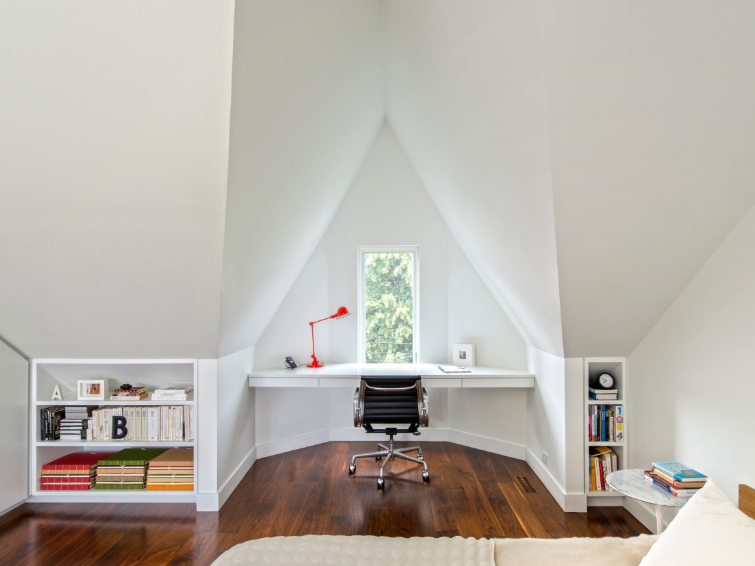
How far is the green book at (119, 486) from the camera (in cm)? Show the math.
Edges: (93, 486), (145, 485)
Real size ~ 40.6 cm
Size in pixels = sqrt((145 - 93)**2 + (486 - 485)**2) = 52 px
Focal length ~ 440 px
Depth = focal length * real size / size in pixels = 440 * 40.6 / 52 = 343.5 cm
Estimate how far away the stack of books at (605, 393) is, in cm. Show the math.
Edges: (588, 393), (617, 395)
Real size ~ 21.1 cm
Size in pixels = sqrt((617 - 588)**2 + (395 - 393)**2) = 29 px
Depth = focal length * real size / size in pixels = 440 * 21.1 / 29 = 320.1 cm
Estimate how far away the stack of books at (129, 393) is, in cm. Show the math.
Edges: (111, 395), (148, 395)
Real size ~ 29.6 cm
Size in pixels = 148 - 111 = 37 px
Depth = focal length * real size / size in pixels = 440 * 29.6 / 37 = 352.0 cm
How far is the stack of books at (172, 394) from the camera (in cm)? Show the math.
Edges: (152, 394), (193, 394)
Real size ~ 32.1 cm
Size in pixels = 193 - 152 = 41 px
Depth = focal length * real size / size in pixels = 440 * 32.1 / 41 = 344.5 cm
